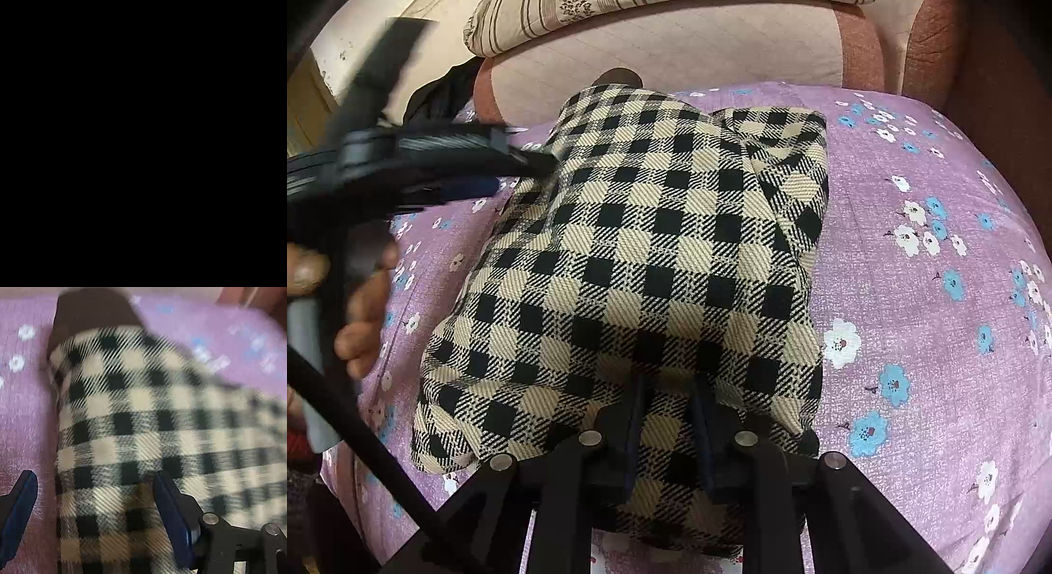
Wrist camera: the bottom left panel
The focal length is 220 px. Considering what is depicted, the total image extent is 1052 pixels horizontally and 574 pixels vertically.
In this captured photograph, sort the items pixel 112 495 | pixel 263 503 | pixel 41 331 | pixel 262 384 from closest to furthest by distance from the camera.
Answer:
1. pixel 112 495
2. pixel 263 503
3. pixel 41 331
4. pixel 262 384

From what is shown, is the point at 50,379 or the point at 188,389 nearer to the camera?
the point at 188,389

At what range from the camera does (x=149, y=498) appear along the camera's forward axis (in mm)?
120

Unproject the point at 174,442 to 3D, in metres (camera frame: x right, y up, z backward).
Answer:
(0.019, -0.007, -0.138)

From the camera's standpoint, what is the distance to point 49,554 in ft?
0.45

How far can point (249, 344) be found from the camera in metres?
0.36

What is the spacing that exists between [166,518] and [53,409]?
0.15 meters

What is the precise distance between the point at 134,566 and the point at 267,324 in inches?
23.67

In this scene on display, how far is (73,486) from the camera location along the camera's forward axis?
12.2cm

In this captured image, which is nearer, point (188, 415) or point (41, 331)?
point (188, 415)

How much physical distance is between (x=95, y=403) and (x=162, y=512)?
0.254 feet

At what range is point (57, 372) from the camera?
16.5 cm

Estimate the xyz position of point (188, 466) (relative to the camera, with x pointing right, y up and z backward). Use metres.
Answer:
(0.028, -0.022, -0.135)

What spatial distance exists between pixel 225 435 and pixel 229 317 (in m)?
0.36

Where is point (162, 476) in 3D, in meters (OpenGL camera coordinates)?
(0.010, -0.023, -0.110)

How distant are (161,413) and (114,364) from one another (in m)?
0.04

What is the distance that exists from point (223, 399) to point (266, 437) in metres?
0.06

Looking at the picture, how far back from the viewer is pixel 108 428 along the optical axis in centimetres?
13.2

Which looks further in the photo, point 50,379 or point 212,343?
point 212,343

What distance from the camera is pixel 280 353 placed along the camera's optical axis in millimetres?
405

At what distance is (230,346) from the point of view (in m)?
0.34

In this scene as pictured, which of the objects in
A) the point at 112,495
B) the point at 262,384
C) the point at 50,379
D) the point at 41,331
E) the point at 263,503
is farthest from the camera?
the point at 262,384

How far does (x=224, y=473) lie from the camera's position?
0.14 meters
